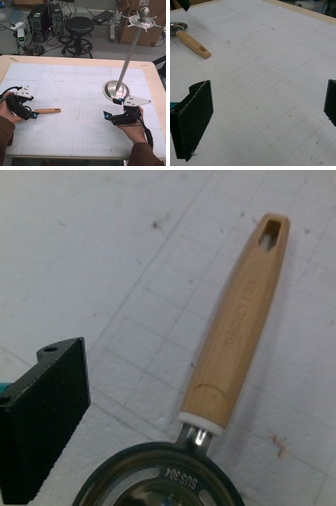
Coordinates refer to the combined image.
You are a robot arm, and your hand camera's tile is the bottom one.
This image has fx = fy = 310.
The light wooden handle near [240, 319] has a width of 0.024 metres.
The light wooden handle near [240, 319] has a depth from the camera of 0.143 metres.
The camera sees the round metal bowl near [159, 486] at a depth of 0.127 metres.
